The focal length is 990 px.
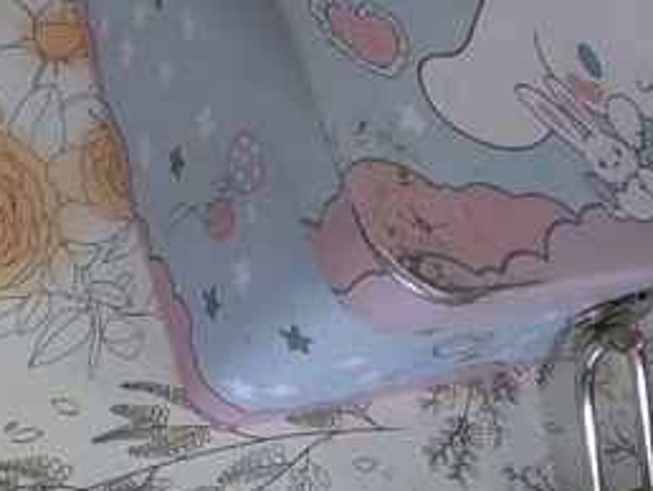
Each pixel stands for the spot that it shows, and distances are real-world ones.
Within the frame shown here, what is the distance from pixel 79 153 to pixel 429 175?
9.2 cm

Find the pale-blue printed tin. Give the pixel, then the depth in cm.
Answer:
[489, 56], 18.7 cm

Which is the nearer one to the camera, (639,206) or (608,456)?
(639,206)

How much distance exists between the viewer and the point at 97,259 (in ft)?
0.69

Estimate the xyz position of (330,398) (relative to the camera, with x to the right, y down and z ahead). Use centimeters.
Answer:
(0.0, 3.3, 21.2)

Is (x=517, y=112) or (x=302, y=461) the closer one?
(x=517, y=112)

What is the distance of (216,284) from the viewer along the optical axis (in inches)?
7.46

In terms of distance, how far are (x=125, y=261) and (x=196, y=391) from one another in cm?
3.3

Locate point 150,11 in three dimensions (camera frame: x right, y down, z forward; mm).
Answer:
(-36, -48, 202)

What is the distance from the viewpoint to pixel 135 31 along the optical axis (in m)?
0.21

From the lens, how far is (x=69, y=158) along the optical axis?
0.22 meters

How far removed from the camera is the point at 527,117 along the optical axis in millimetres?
185

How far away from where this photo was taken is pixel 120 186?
0.22 meters

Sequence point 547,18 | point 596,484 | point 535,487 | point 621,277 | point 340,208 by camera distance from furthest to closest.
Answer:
1. point 535,487
2. point 596,484
3. point 547,18
4. point 621,277
5. point 340,208

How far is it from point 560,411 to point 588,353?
4.4 cm

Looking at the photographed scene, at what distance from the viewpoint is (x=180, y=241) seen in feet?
0.66

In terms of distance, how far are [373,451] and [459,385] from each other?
0.03 m

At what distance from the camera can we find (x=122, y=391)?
200 mm
